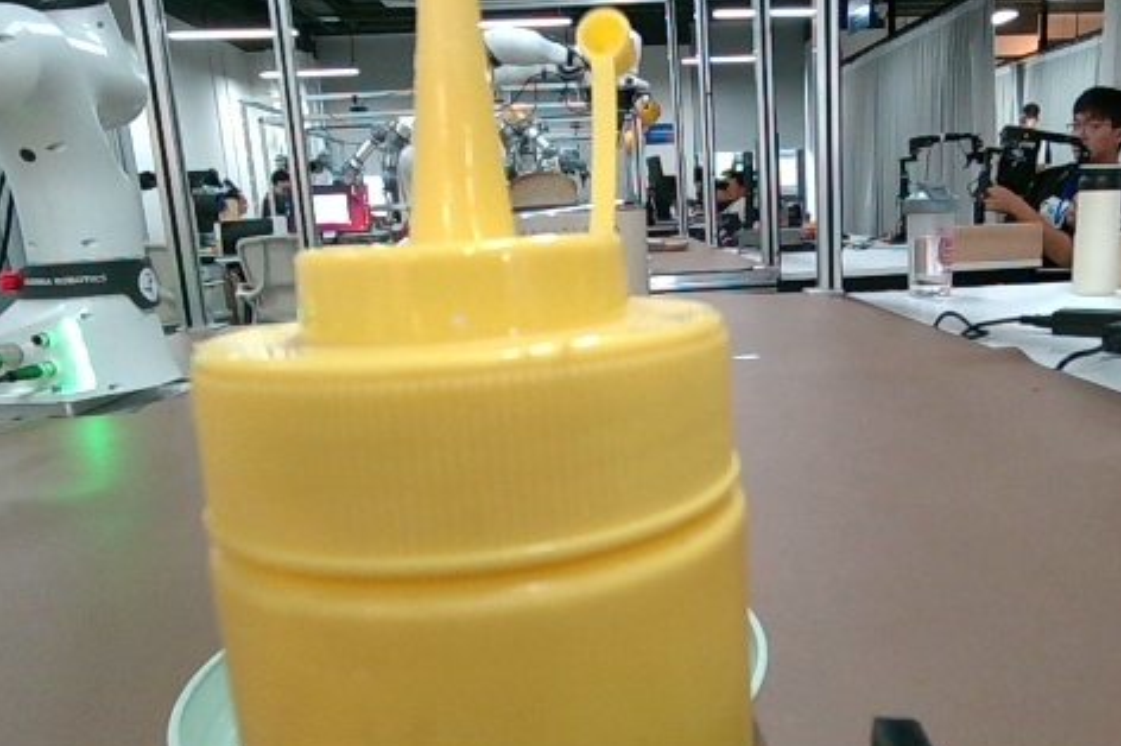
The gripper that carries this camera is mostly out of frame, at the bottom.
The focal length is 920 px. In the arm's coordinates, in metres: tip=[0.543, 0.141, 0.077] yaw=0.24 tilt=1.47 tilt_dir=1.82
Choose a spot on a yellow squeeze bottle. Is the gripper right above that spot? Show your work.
Yellow squeeze bottle: pixel (471, 469)
Going straight down, the gripper lands: below the image
Error right in the image ≈ -0.005 m
Error up in the image ≈ -0.064 m, ignoring height (the point only appears above the landing spot because of the viewpoint)
Image right, in the arm's axes = (cos(yaw), sin(yaw)) = (cos(0.24), sin(0.24)) = (0.971, 0.238)
Image up, in the arm's axes = (-sin(yaw), cos(yaw)) = (-0.238, 0.971)
Move = error right × image right + error up × image up = -0.005 × (0.971, 0.238) + (-0.064) × (-0.238, 0.971) = (0.010, -0.063) m
Target = tip + move = (0.543, 0.141) + (0.010, -0.063) = (0.553, 0.078) m
Length of the move = √(0.010² + (-0.063)²) = 0.064 m
Lined up (within 0.02 m)? 0.064 ≥ 0.02, so no
